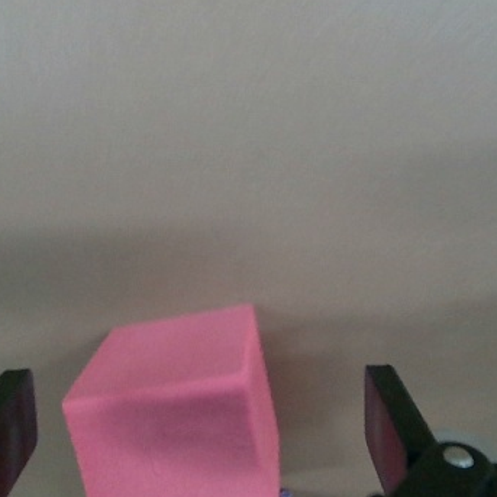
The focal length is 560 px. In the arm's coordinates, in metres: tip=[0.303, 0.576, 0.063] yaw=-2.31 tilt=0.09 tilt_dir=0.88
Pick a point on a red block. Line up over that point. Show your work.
Red block: pixel (178, 422)
Spot straight below the gripper: (207, 358)
Offset right in the image ≈ -0.007 m
Offset up in the image ≈ -0.015 m
Image right, in the arm's axes = (cos(yaw), sin(yaw)) = (cos(-2.31), sin(-2.31)) = (-0.674, -0.739)
Image up, in the arm's axes = (-sin(yaw), cos(yaw)) = (0.739, -0.674)
Move = offset right × image right + offset up × image up = -0.007 × (-0.674, -0.739) + (-0.015) × (0.739, -0.674) = (-0.006, 0.015) m
New position = tip + move = (0.303, 0.576) + (-0.006, 0.015) = (0.297, 0.591) m
Distance to move = √((-0.006)² + 0.015²) = 0.016 m
Lined up before moving (within 0.02 m)? 0.016 < 0.02, so yes
